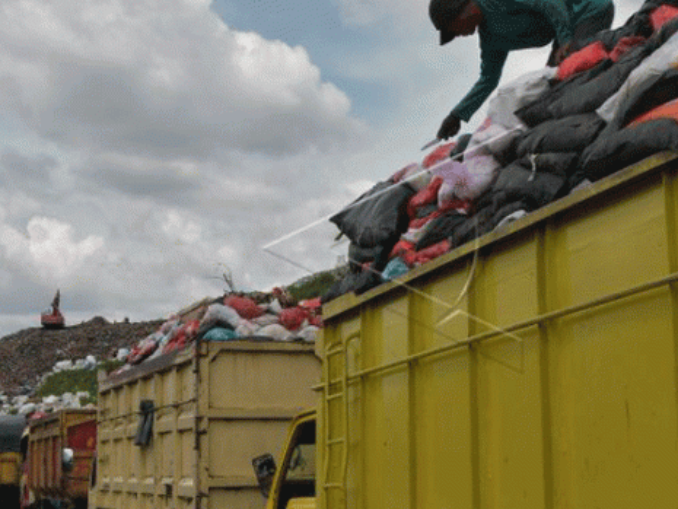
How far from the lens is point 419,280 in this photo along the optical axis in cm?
477

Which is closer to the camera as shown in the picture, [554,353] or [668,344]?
[668,344]

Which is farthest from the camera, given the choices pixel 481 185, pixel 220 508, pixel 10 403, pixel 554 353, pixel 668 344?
pixel 10 403

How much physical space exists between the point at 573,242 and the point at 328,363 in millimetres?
2178

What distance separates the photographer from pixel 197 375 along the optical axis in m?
8.98

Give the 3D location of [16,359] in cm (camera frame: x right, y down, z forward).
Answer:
(-1749, 570, 6133)

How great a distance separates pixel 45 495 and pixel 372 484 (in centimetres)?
1299

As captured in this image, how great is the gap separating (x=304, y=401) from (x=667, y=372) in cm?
634

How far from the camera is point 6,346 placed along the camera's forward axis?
65.4 m

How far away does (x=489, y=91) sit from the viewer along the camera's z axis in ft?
24.0

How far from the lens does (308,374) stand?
9404 millimetres

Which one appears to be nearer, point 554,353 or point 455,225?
point 554,353

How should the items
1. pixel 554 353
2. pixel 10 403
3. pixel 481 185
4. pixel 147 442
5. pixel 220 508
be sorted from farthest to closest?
1. pixel 10 403
2. pixel 147 442
3. pixel 220 508
4. pixel 481 185
5. pixel 554 353

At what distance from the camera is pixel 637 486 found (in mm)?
3283

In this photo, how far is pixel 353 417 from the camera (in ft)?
17.4

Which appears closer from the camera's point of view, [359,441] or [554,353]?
[554,353]

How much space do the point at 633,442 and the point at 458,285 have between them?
1312 millimetres

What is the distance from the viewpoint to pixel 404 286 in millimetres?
4864

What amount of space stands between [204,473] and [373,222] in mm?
3647

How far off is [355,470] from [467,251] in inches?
55.9

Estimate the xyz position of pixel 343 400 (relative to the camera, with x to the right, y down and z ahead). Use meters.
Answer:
(0.02, 0.71, 5.39)

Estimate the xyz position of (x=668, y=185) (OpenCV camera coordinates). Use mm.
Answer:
(980, -204, 3263)

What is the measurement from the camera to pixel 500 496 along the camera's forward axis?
4.03 meters
